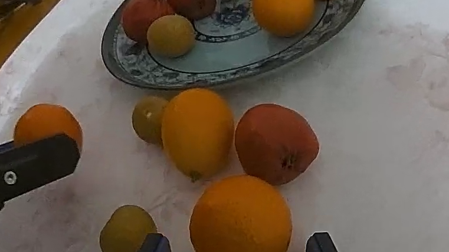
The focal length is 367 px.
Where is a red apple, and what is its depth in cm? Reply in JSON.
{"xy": [275, 143], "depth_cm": 13.3}
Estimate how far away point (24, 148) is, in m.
0.127
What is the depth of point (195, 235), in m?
0.112
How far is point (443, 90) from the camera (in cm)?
15.2
